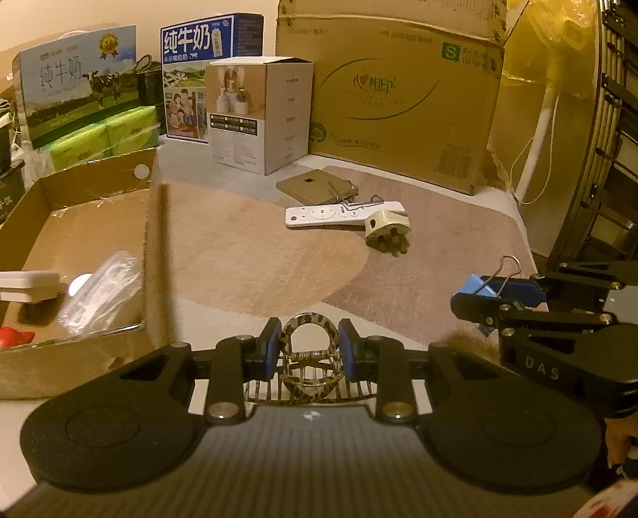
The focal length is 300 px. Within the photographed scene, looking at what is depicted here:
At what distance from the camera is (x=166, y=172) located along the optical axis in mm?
461

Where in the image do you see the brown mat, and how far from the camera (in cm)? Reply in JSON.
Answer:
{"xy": [255, 255], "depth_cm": 30.8}

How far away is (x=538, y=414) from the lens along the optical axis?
46 mm

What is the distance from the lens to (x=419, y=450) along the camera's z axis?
0.047 meters

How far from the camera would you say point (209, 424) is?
0.183 feet

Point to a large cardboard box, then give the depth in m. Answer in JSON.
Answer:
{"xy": [398, 104], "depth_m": 0.436}

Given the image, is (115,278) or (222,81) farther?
(222,81)

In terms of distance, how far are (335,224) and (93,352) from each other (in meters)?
0.278

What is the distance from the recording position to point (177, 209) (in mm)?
368

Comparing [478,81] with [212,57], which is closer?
[478,81]

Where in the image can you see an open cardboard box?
[153,255]

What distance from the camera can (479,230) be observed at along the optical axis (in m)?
0.381

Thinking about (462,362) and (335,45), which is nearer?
(462,362)

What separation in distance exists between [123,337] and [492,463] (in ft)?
0.590

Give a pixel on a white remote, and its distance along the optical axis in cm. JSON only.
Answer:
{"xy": [339, 212], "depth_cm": 35.6}

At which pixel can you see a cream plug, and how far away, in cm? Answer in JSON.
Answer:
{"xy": [388, 231], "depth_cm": 32.0}

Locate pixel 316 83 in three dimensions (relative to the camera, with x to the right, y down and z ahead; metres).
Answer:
(0.007, -0.302, 0.472)

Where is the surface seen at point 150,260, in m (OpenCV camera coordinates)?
(-0.130, 0.007, 0.215)

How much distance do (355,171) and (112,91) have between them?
0.530 meters

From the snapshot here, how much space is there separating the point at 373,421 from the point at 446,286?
0.267m

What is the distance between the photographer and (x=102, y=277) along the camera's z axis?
0.599 ft

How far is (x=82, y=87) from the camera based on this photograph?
38.0 cm
